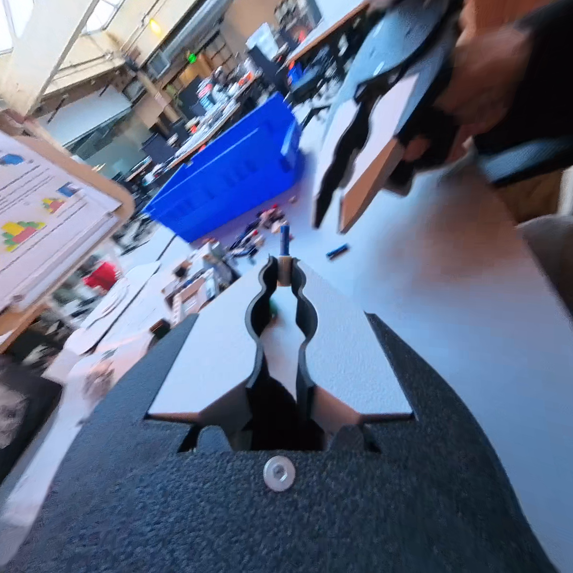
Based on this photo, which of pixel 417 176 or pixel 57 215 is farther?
pixel 57 215

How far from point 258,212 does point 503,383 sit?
14.99 inches

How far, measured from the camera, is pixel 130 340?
0.358 metres

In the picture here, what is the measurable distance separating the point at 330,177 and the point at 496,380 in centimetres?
17.2

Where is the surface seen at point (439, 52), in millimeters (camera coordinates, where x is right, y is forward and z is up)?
(90, 157, 137)

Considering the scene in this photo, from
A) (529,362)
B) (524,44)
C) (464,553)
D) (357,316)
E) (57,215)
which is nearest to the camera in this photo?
(464,553)

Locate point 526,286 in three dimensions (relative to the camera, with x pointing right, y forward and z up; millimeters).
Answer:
(142, 156, 0)

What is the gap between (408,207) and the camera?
10.12 inches

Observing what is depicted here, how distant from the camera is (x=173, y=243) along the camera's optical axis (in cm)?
63.0

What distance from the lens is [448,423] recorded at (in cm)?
6.2

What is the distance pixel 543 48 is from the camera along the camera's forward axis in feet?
0.606

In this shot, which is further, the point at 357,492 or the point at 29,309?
the point at 29,309

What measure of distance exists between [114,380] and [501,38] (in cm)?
48.1

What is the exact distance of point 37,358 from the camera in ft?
5.392

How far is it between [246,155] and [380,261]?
29.0 cm

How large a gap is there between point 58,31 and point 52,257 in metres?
6.401

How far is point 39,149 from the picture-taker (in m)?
0.490

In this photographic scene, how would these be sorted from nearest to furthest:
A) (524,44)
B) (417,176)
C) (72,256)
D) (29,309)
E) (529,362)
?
(529,362)
(524,44)
(417,176)
(29,309)
(72,256)

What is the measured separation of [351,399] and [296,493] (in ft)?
0.087

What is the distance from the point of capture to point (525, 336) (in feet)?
0.459

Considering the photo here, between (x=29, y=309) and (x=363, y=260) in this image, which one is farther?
(x=29, y=309)

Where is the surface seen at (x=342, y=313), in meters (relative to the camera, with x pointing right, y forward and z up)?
(0.021, 0.097, -0.010)

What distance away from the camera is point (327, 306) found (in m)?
0.101
